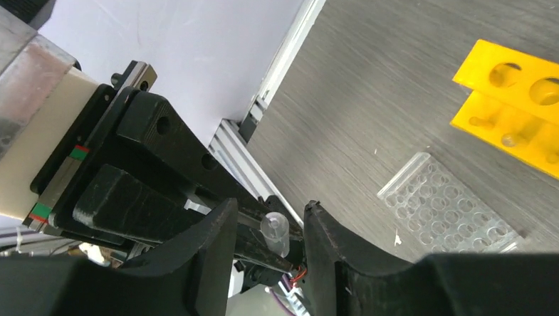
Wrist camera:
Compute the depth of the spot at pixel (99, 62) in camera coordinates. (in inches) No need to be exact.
about 18 in
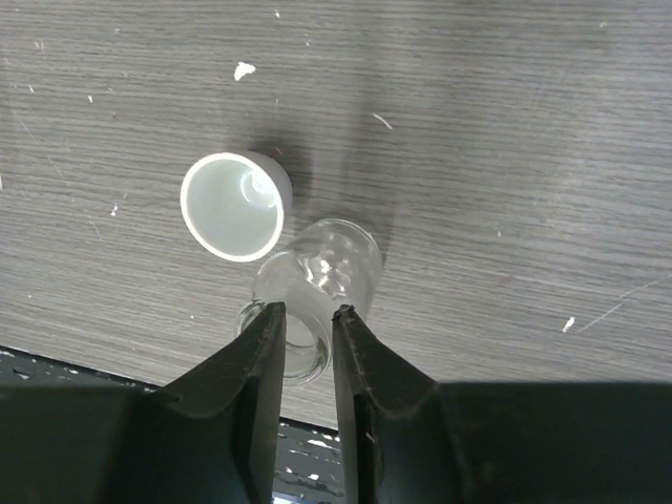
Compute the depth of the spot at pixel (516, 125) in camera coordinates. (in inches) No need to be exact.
about 7 in
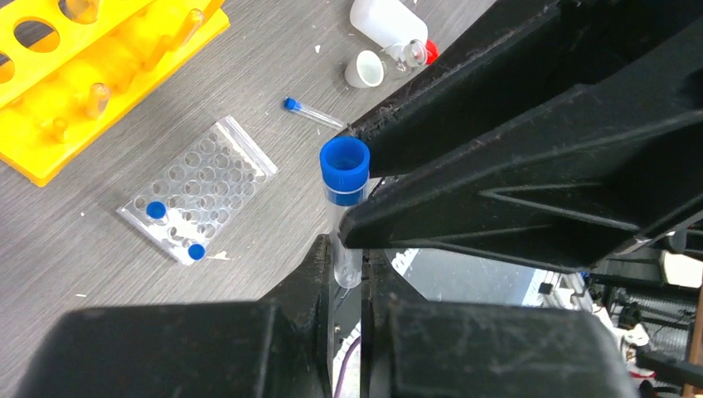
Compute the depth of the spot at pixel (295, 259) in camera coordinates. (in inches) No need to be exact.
about 17 in
